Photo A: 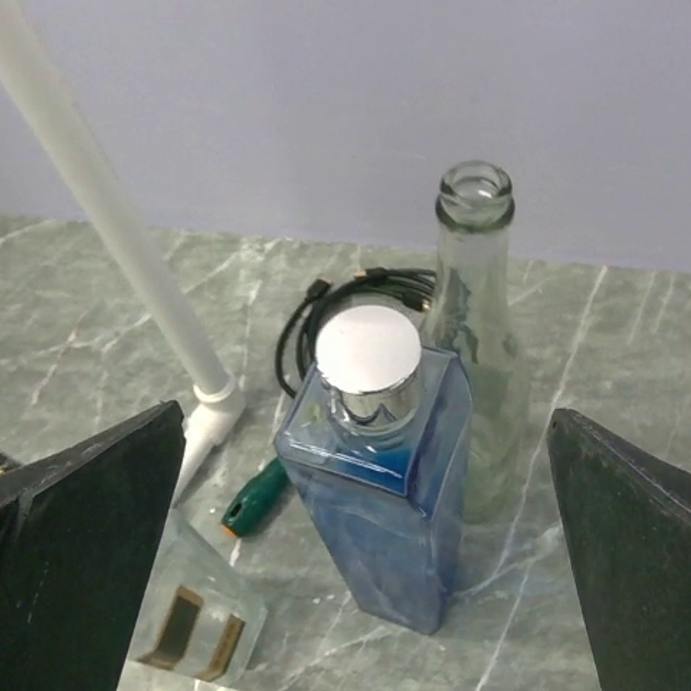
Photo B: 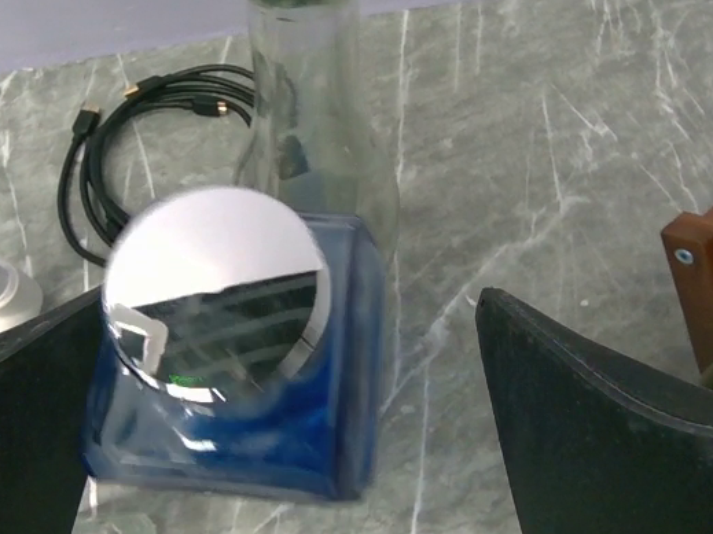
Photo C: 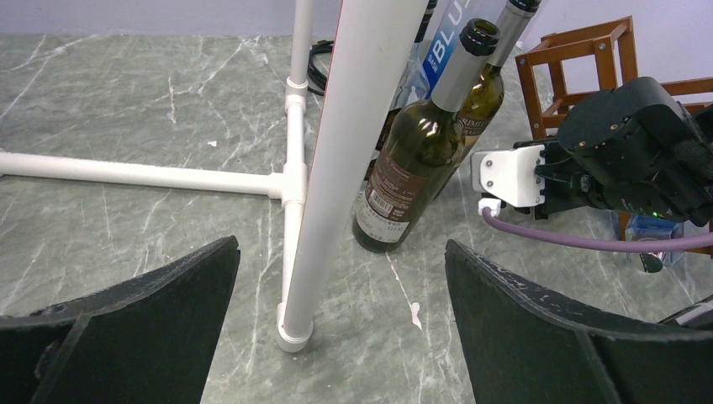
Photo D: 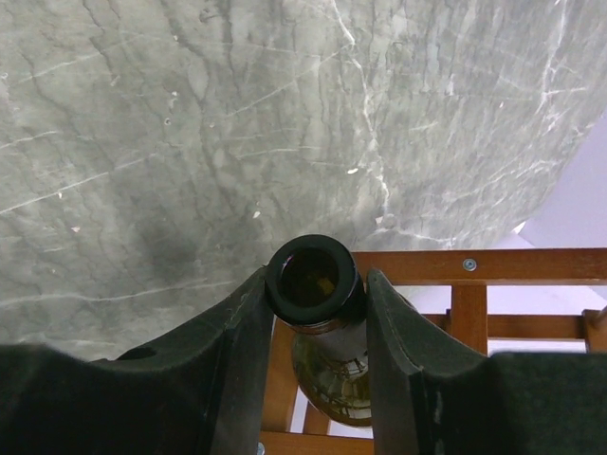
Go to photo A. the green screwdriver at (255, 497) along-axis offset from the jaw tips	13 centimeters.
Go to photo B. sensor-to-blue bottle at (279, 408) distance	11 centimeters.
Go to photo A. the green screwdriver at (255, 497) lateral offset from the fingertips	9 centimeters left.
